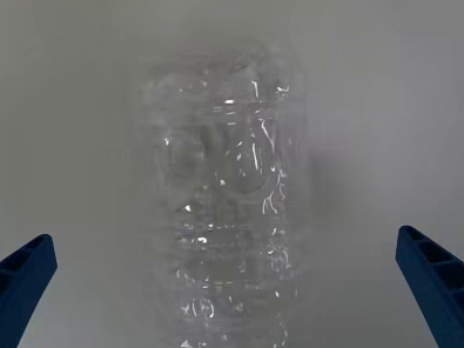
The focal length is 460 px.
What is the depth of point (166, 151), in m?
0.195
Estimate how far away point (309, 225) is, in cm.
19.2
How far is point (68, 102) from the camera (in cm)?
19.6
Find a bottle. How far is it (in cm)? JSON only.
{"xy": [228, 155], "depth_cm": 19.3}
